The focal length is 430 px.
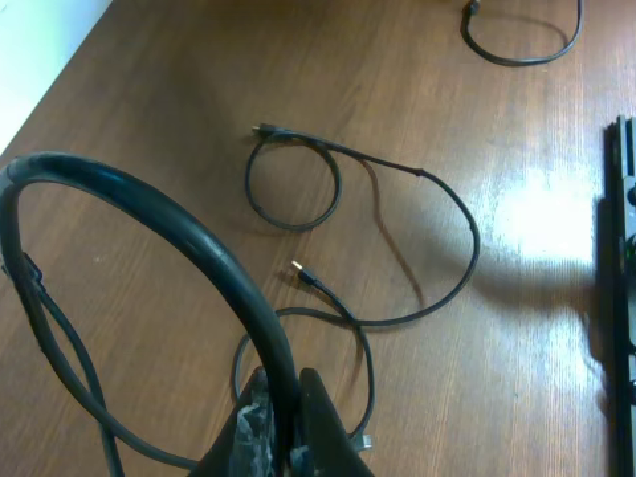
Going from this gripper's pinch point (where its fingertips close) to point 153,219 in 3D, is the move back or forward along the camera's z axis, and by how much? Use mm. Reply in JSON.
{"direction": "back", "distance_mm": 23}

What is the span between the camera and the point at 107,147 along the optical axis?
539mm

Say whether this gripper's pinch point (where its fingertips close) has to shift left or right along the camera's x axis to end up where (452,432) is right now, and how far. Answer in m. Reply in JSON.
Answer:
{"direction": "right", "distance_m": 0.131}

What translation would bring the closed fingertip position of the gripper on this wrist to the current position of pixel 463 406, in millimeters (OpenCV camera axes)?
(144, 126, 322)

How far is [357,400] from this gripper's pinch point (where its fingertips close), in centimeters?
34.6

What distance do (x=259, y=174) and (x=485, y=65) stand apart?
359 millimetres

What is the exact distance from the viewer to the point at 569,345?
44.6cm

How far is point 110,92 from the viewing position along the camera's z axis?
1.906ft

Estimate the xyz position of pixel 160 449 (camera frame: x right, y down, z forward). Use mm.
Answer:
(-146, 197, 390)

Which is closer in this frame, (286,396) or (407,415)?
(286,396)

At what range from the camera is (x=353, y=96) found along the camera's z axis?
585mm

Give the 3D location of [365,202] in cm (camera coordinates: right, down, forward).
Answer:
(5.5, -4.3, 51.3)

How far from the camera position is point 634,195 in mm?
494

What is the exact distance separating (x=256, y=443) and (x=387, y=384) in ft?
1.266

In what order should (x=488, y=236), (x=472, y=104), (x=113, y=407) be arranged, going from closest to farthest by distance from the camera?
1. (x=113, y=407)
2. (x=488, y=236)
3. (x=472, y=104)

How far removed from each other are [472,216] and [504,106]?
0.594ft

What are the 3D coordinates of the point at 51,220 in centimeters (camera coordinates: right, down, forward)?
(-31.8, -2.1, 49.2)

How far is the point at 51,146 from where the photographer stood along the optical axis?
1.765 feet

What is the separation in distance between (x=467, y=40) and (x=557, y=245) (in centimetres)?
33.2

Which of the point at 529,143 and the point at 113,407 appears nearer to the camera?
the point at 113,407

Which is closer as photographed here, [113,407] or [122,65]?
[113,407]

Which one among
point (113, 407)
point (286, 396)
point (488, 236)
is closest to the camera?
point (286, 396)

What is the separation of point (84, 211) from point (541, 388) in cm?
53.2

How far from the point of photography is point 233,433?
6.4cm

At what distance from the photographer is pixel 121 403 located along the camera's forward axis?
1.333ft

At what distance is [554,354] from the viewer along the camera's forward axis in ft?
1.449

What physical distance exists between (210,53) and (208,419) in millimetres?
493
